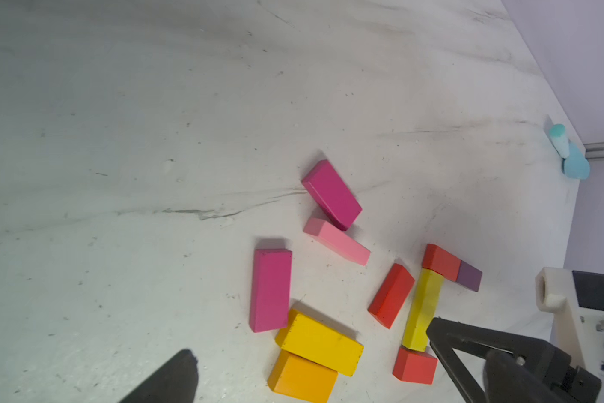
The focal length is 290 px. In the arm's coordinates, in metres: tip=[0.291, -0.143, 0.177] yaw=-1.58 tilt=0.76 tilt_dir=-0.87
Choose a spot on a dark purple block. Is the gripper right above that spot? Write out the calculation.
Dark purple block: pixel (469, 277)
Where the gripper would land: (223, 271)
Offset right in the image ≈ 0.320 m
Offset up in the image ≈ -0.049 m
Image right, in the arm's axes = (cos(yaw), sin(yaw)) = (cos(-1.58), sin(-1.58)) = (-0.009, -1.000)
Image up, in the arm's axes = (-sin(yaw), cos(yaw)) = (1.000, -0.009)
Move = offset right × image right + offset up × image up = 0.320 × (-0.009, -1.000) + (-0.049) × (1.000, -0.009) = (-0.052, -0.320) m
Goal = tip + move = (0.291, -0.143) + (-0.052, -0.320) = (0.239, -0.463) m
Distance to move = √((-0.052)² + (-0.320)²) = 0.324 m
Lined up (within 0.02 m)? 0.324 ≥ 0.02, so no
